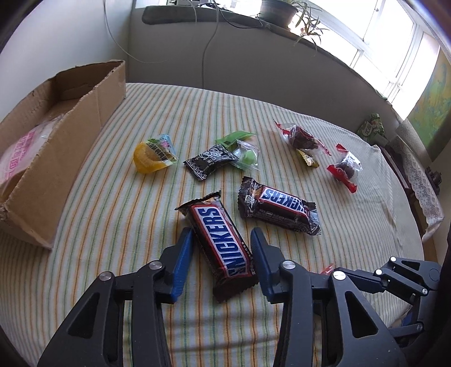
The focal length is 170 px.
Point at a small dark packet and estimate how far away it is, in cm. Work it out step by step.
Position in the image: (265, 203)
Edge pixels: (276, 224), (284, 192)
Size in pixels = √((284 − 276)² + (224 − 192)²) = 33 px
Physical size ≈ 2.9 cm
Distance from the camera = focal length × physical size / size in pixels = 170 × 2.9 / 33 = 14.9 cm
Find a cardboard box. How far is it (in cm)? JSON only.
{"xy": [85, 108], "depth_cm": 11.2}
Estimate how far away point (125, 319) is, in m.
0.075
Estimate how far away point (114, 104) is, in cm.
18.3
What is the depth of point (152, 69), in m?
0.488
